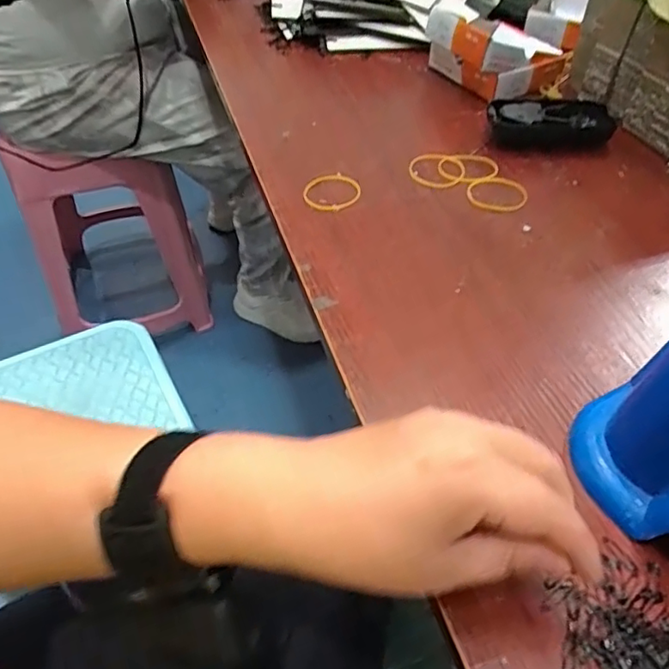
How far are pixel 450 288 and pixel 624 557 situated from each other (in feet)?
0.66

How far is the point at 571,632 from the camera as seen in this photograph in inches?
10.03

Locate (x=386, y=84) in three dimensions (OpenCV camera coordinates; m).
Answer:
(0.059, -0.283, 0.659)

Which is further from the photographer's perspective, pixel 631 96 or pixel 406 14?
pixel 406 14

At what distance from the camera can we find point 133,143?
983mm

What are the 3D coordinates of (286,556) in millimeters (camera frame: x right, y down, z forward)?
(-19, 88, 228)

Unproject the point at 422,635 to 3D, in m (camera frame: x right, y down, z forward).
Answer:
(0.076, 0.258, 0.495)

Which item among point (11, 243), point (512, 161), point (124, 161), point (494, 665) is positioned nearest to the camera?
point (494, 665)

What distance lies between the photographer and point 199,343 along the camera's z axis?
1448mm

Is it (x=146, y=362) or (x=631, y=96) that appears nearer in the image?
(x=631, y=96)

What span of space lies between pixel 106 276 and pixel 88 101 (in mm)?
688

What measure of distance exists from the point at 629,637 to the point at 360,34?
66.4 cm

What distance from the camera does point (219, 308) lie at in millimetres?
1462

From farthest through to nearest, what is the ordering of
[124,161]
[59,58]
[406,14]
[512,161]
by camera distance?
[124,161] → [59,58] → [406,14] → [512,161]

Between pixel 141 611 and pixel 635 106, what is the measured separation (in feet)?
1.92

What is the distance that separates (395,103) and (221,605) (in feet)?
1.76

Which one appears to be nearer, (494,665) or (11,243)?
(494,665)

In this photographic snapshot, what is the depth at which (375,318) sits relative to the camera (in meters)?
0.39

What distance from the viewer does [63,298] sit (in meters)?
1.29

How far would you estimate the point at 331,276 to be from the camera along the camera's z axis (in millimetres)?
416

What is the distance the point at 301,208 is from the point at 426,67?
1.003 ft

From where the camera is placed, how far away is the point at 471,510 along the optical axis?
0.21 meters

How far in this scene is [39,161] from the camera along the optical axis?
1014mm
